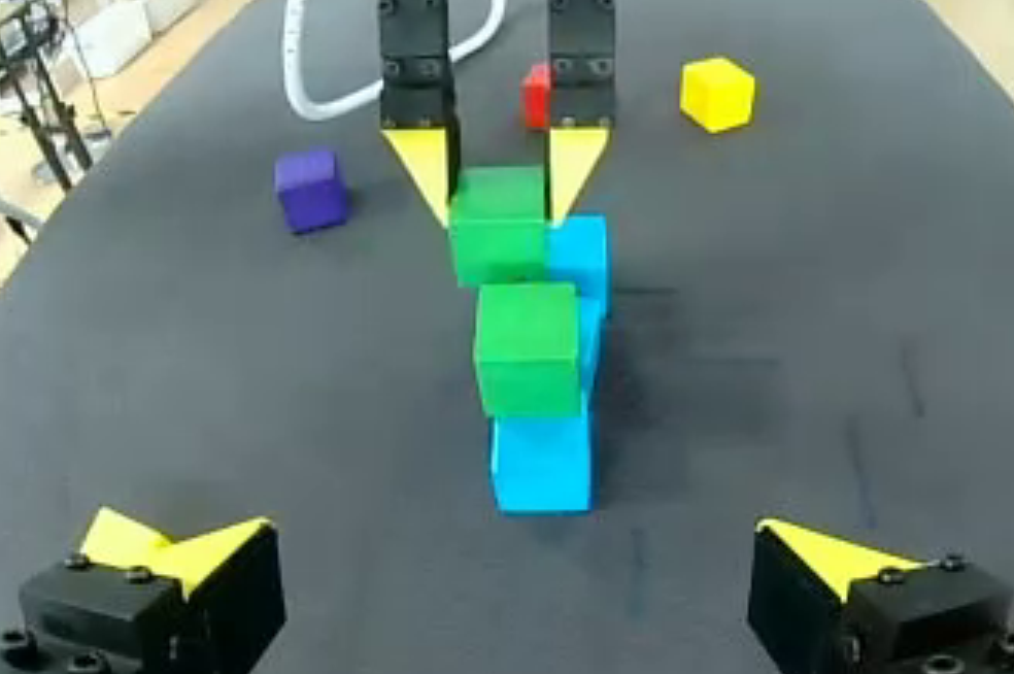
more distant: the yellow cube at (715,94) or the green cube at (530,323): yellow cube
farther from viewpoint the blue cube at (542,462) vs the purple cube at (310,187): purple cube
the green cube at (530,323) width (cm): 3.0
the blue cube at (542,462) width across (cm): 2.9
